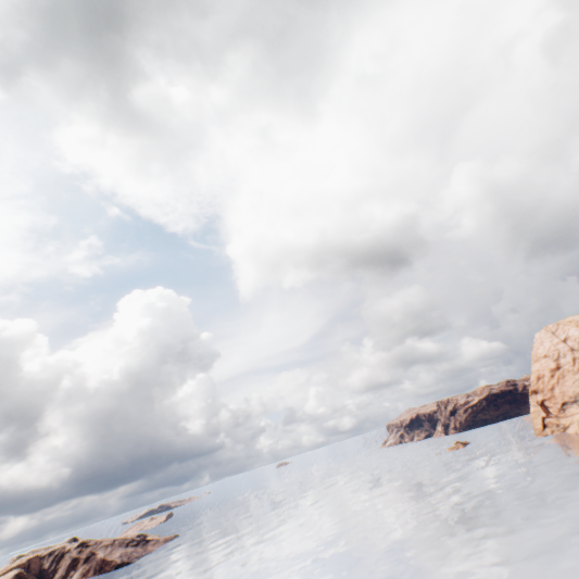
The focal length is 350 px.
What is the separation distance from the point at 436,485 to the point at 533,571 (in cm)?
4937

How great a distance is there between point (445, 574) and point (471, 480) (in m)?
40.7

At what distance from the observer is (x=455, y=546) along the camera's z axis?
4550 centimetres

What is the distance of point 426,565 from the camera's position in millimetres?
43241

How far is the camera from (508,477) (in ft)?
220

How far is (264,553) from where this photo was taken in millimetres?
71370

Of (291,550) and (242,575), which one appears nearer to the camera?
(242,575)

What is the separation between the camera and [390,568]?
45674 mm

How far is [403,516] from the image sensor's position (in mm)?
65071

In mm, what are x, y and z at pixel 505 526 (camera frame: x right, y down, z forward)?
(29316, 31606, 46403)

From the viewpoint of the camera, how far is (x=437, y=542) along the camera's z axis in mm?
48749

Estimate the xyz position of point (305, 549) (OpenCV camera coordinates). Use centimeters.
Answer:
(337, 4749, 6522)

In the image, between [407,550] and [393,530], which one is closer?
[407,550]

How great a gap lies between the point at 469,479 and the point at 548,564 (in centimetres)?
4433

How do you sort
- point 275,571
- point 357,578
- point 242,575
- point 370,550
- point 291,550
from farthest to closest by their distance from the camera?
point 291,550 > point 242,575 > point 275,571 > point 370,550 > point 357,578

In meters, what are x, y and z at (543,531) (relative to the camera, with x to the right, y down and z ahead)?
(30.88, 29.01, 41.45)

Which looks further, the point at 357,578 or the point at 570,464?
the point at 570,464

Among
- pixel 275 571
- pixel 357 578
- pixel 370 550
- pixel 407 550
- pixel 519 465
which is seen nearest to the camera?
pixel 357 578

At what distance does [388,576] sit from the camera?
43786 millimetres

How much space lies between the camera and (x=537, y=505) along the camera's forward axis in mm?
49520

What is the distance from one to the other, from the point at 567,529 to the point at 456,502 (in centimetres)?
2507

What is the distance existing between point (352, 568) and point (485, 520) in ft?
67.1

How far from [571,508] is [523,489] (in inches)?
562
